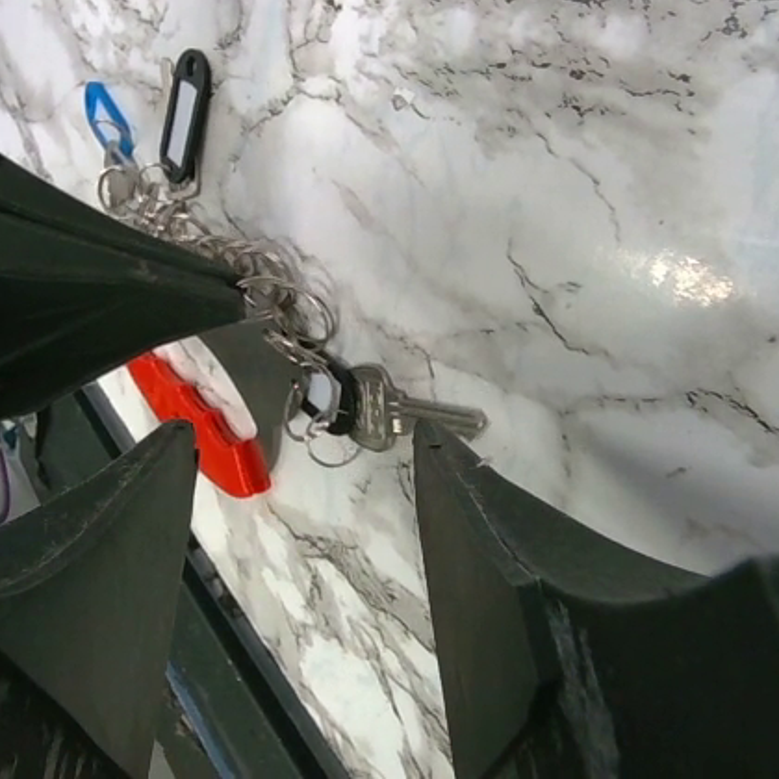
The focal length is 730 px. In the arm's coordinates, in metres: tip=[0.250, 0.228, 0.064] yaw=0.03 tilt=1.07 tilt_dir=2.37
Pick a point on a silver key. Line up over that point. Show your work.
Silver key: at (386, 412)
Spot straight below the gripper: (472, 391)
Gap right in the picture ≈ -0.030 m
Gap up in the picture ≈ -0.012 m
Picture right, in the arm's axes = (cos(yaw), sin(yaw)) = (cos(0.03), sin(0.03)) = (1.000, 0.030)
Picture up, in the arm's axes = (-sin(yaw), cos(yaw)) = (-0.030, 1.000)
Move = gap right × picture right + gap up × picture up = -0.030 × (1.000, 0.030) + (-0.012) × (-0.030, 1.000) = (-0.030, -0.013) m
New position = tip + move = (0.250, 0.228) + (-0.030, -0.013) = (0.220, 0.215) m
Length of the move = √((-0.030)² + (-0.013)²) = 0.033 m
Lined up already (within 0.02 m)? 0.033 ≥ 0.02, so no
